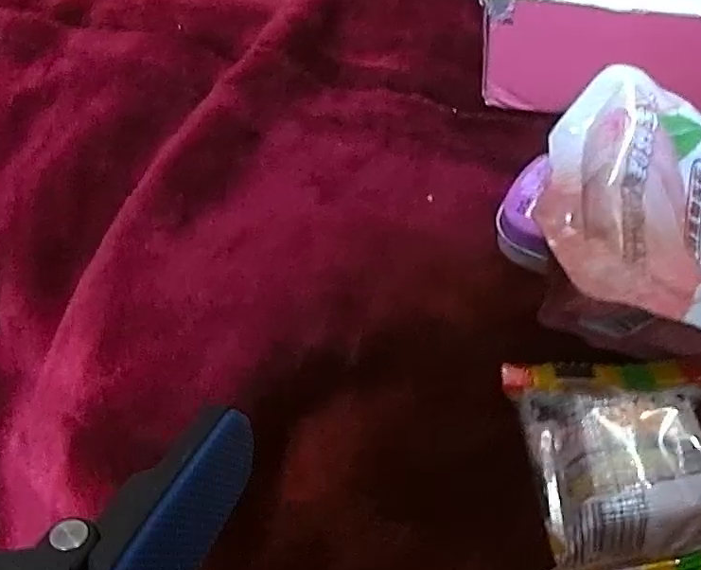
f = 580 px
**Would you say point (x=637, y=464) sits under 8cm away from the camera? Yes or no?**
No.

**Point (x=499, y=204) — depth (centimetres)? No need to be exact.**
It's about 19cm away.

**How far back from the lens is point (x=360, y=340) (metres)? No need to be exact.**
Close to 0.15m.

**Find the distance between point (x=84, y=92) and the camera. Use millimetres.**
Roughly 217mm.

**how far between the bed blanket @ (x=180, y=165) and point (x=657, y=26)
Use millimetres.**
I get 169mm.

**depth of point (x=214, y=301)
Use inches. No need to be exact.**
6in.

